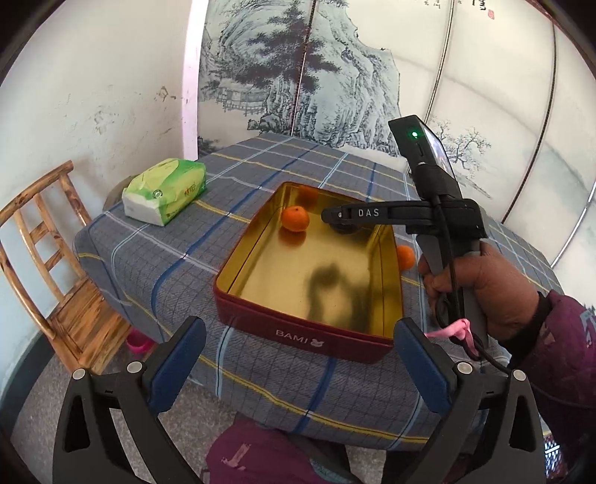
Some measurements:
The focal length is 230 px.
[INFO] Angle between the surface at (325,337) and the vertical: 1°
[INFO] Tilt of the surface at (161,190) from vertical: 56°
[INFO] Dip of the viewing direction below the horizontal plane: 39°
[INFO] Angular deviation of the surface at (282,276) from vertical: 88°
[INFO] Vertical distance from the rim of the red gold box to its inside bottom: 5 centimetres
